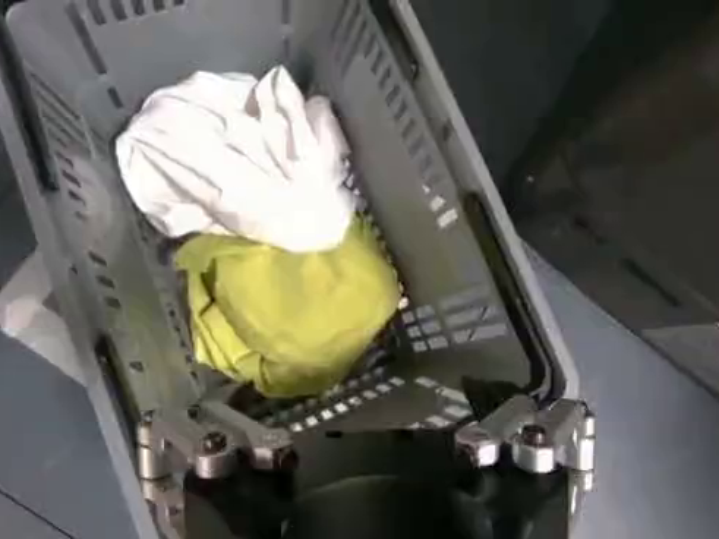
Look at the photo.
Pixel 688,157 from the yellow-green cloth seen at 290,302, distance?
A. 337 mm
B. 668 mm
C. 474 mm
A
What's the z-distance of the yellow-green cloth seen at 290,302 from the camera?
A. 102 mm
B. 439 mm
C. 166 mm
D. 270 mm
B
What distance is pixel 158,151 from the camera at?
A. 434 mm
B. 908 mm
A
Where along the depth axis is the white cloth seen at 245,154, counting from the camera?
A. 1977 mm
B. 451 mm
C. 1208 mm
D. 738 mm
B
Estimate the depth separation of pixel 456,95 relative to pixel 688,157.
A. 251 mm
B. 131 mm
A
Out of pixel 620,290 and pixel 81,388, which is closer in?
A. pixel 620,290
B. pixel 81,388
B
